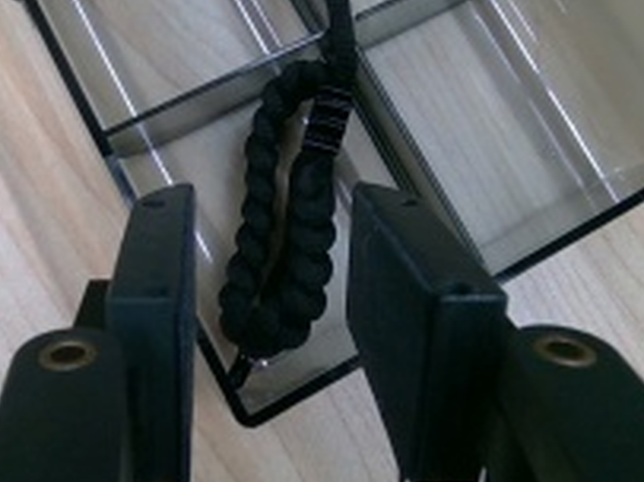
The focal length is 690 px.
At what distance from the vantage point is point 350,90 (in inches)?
6.52

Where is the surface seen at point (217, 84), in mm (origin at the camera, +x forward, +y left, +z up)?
(153, 24, 36)

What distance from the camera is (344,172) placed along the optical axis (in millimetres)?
177

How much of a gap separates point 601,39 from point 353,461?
133mm

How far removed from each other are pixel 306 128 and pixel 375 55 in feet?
0.10

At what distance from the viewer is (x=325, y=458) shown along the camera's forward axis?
166 mm

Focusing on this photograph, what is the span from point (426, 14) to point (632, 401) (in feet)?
0.46

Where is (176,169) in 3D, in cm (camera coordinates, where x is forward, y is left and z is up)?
(16.7, 3.6, 1.8)

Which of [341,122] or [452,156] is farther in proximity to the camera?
[452,156]

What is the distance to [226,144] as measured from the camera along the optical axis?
17.1 cm

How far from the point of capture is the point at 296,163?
16.0 cm

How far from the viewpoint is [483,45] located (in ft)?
0.63

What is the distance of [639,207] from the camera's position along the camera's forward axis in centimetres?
19.8

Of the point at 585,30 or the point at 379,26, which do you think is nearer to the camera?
the point at 379,26

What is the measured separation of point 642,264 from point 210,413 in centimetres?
11.9

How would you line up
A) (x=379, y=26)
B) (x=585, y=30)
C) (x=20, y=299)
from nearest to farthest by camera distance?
1. (x=20, y=299)
2. (x=379, y=26)
3. (x=585, y=30)

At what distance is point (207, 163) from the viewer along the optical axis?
0.17 m

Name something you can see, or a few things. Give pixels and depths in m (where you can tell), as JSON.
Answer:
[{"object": "black braided cord", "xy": [290, 179]}, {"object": "box", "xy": [68, 17], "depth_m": 0.164}]
